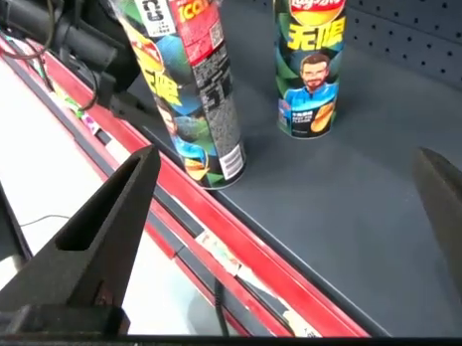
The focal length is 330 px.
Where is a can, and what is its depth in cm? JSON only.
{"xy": [309, 7], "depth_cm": 23.0}
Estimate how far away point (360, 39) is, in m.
0.435
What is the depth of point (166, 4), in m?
0.170
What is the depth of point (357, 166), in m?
0.326
